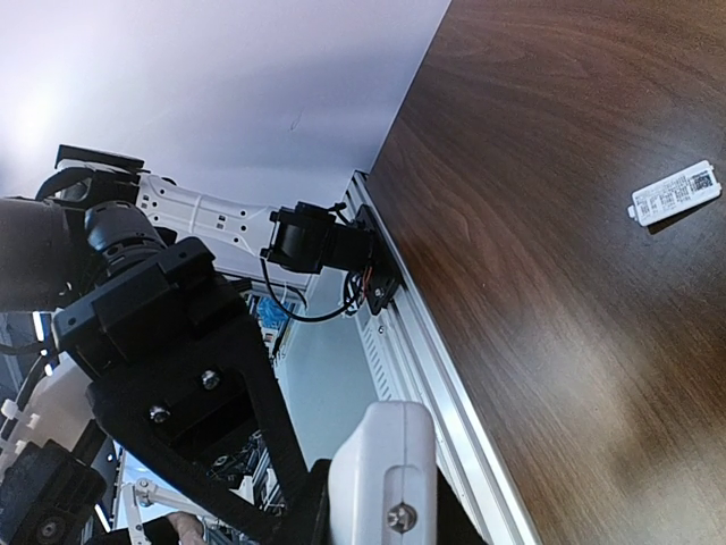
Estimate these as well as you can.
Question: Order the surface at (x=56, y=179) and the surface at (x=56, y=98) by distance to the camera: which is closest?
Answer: It looks like the surface at (x=56, y=179) is nearer.

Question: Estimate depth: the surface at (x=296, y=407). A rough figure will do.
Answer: About 74 centimeters.

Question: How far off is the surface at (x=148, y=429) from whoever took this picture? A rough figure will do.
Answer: It's 10 centimeters away.

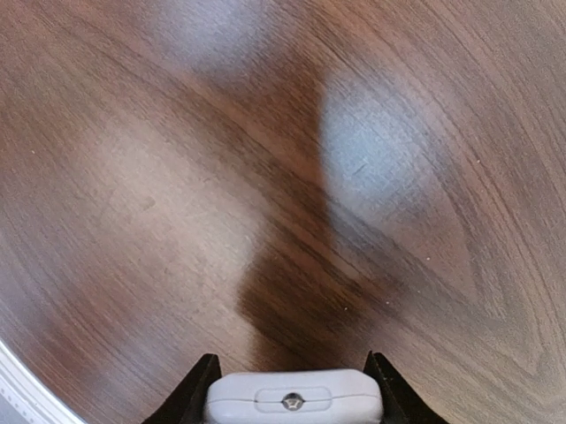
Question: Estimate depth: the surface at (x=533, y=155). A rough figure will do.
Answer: About 8 centimeters.

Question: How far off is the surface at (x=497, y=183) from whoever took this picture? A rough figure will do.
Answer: It's 9 centimeters away.

